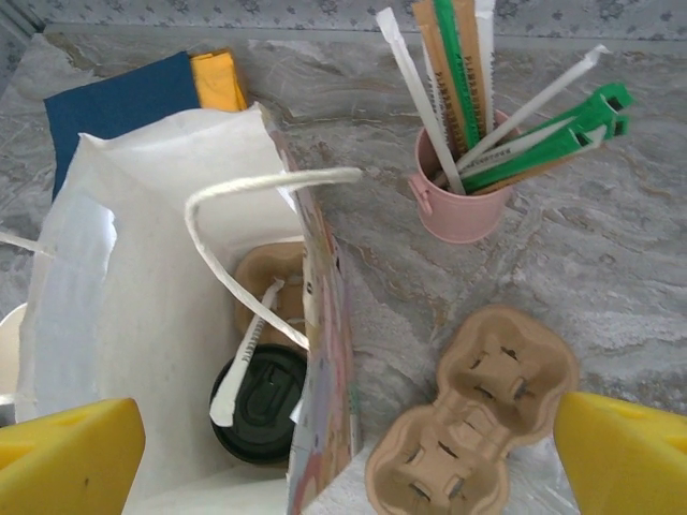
### How much distance separates the camera from the spot at (453, 30) in meters? Return JSON.
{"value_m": 0.33}

### How much distance separates the camera from the spot at (567, 226) in meters? Return JSON.
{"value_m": 0.44}

### How much distance separates the camera from the spot at (547, 158) in meters? Return JSON.
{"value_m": 0.28}

### How much distance separates the camera from the spot at (437, 294) in meters? Return JSON.
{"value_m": 0.44}

### How much distance separates the camera from the spot at (648, 71) in meters? Return JSON.
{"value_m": 0.48}

### How much distance separates the camera from the spot at (646, 147) in meters? Return JSON.
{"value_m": 0.45}

### What distance is the spot at (129, 20) from the camera at in meters? Return JSON.
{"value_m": 0.67}

